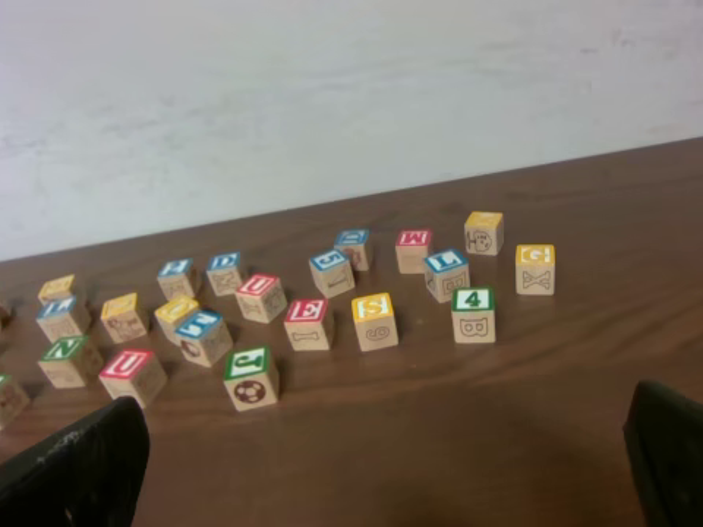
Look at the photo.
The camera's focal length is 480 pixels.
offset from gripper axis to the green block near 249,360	left: 9.0 cm and down: 13.1 cm
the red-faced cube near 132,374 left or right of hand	left
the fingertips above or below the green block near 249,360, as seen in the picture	below
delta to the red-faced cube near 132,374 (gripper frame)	left: 17.8 cm, down: 14.6 cm and forward: 20.5 cm
